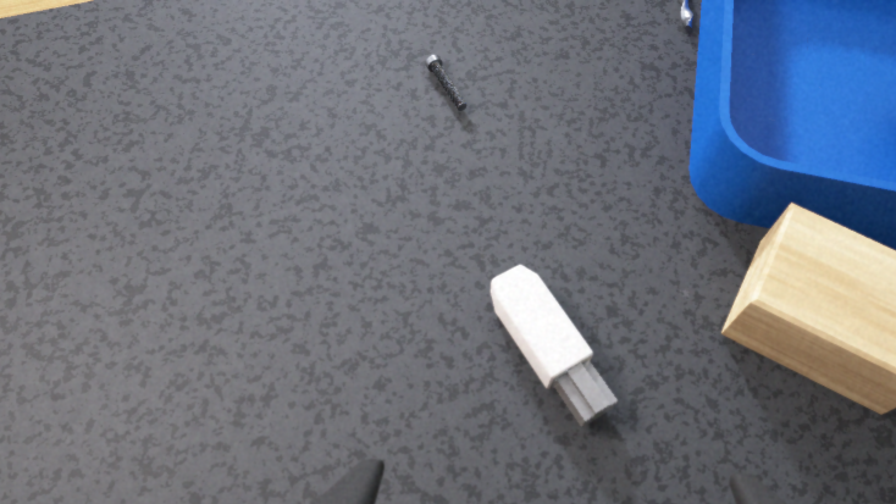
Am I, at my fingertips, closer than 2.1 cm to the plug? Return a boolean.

false

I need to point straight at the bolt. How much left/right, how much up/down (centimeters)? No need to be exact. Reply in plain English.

That's 4 cm to the left and 7 cm up.

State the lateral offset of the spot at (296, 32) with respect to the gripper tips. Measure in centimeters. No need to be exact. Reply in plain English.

Maybe 10 cm to the left.

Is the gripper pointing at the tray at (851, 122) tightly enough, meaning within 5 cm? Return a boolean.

false

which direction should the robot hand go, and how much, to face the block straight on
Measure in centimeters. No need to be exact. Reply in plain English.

Roughly 8 cm to the right and 2 cm up.

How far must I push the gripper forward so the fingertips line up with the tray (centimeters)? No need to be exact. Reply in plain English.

It's 14 cm.

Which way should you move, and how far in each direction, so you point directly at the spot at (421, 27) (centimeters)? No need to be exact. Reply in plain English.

5 cm to the left and 8 cm up, then it's aligned.

